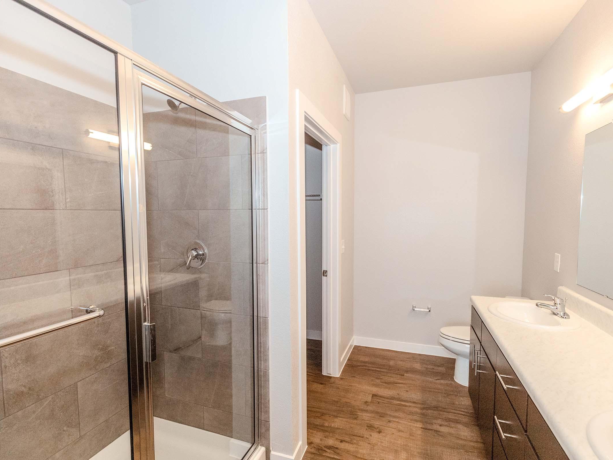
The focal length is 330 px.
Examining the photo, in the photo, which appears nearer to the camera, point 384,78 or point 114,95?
point 114,95

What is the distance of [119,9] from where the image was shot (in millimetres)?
1898

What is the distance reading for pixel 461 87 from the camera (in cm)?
283

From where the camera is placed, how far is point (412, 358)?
118 inches

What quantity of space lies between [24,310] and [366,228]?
8.47 ft

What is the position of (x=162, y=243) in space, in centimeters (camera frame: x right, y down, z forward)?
(-52, 5, 119)

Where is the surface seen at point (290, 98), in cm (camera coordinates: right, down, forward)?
(-8, -66, 163)

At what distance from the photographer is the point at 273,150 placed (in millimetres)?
1645

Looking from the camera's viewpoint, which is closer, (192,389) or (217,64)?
(192,389)

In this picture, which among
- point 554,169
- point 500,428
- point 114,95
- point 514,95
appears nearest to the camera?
point 114,95

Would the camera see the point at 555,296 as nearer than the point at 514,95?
Yes

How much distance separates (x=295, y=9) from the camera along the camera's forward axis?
5.49 feet

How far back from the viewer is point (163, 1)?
186 centimetres

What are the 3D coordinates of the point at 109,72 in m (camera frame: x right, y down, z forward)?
(-0.59, -0.47, 1.00)

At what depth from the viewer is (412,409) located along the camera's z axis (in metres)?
2.22

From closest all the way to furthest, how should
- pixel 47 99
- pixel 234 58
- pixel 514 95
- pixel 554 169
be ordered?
pixel 47 99 → pixel 234 58 → pixel 554 169 → pixel 514 95

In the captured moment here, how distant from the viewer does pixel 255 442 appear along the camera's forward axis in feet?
5.67

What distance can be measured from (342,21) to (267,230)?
1392mm

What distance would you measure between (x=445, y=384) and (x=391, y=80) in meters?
2.56

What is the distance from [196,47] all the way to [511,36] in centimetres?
201

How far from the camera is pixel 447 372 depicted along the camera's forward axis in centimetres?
271

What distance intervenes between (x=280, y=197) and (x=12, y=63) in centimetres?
107

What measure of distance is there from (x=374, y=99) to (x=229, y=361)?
2619 mm
